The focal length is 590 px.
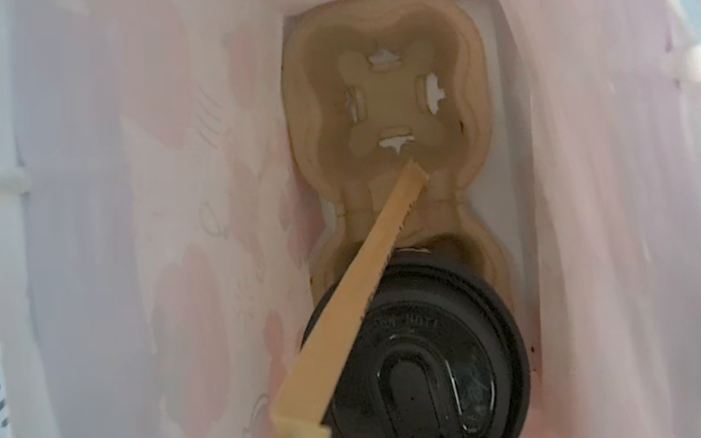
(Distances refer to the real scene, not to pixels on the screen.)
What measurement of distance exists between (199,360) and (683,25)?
0.16 m

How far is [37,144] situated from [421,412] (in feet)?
0.53

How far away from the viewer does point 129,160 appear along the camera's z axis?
0.16 metres

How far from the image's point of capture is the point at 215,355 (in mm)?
207

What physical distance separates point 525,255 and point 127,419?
8.82 inches

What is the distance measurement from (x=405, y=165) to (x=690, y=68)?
0.762 feet

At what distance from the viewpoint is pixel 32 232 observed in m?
0.12

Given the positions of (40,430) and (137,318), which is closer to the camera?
(40,430)

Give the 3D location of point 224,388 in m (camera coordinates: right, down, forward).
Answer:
(-0.043, 0.054, 0.210)

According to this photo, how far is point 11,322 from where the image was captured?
11.3cm

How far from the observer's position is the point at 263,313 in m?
0.26

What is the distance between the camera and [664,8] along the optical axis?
89 millimetres

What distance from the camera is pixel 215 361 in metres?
0.21

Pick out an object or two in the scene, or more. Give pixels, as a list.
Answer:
- thin wooden stick [364,274]

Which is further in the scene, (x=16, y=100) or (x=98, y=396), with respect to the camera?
(x=98, y=396)

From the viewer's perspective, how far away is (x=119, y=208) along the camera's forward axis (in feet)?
0.51

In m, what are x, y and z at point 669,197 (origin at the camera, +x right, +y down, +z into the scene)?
(0.061, -0.004, 0.115)

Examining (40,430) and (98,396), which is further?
(98,396)
